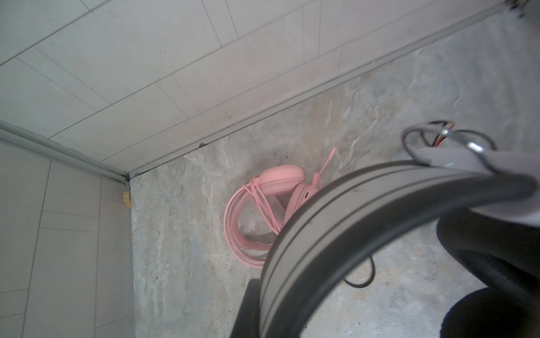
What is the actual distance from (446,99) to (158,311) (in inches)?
32.31

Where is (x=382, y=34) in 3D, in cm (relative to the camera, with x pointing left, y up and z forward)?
(-30.3, 33.7, 46.9)

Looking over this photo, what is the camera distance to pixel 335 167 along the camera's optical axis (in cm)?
45.1

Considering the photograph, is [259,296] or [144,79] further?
[144,79]

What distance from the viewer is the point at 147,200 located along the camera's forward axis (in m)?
0.555

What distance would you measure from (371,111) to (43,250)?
31.50 inches

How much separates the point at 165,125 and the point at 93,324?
472 millimetres

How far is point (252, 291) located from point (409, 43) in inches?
27.74

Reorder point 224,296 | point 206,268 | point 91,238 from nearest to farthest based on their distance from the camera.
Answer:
point 224,296 → point 206,268 → point 91,238

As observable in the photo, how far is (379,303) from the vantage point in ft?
1.171

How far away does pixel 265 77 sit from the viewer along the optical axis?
1.565ft

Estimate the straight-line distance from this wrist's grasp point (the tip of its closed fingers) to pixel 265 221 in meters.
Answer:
0.363

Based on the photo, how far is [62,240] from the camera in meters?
0.432

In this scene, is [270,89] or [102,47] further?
[270,89]

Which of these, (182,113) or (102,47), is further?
(182,113)

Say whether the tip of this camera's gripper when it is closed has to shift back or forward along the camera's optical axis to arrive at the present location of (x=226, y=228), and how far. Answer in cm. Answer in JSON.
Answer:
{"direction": "forward", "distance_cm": 35.8}

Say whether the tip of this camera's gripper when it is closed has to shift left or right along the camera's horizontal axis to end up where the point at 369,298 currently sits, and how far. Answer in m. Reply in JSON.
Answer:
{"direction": "right", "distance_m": 0.211}

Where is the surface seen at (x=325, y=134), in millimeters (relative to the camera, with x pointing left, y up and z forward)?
(-166, 107, 483)

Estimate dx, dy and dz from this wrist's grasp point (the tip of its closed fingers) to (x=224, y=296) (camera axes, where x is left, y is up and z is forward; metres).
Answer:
(0.080, -0.195, 0.332)

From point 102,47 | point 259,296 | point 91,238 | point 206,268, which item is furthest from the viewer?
point 91,238

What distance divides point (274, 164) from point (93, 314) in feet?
1.777

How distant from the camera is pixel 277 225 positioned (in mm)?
369

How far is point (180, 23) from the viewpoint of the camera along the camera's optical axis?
33.0 cm

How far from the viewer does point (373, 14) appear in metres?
0.419

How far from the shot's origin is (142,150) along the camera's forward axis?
0.569m

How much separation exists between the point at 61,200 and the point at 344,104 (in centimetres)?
74.0

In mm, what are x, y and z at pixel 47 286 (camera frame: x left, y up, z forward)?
(438, -202, 383)
